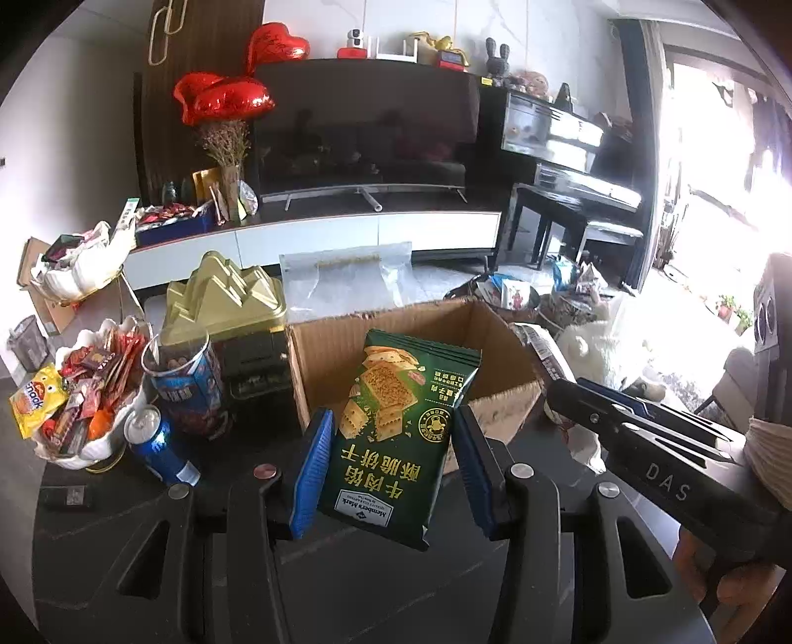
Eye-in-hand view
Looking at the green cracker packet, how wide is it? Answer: 1.7 in
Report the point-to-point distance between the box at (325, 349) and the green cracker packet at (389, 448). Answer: 9.7 in
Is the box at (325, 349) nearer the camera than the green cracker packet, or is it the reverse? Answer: the green cracker packet
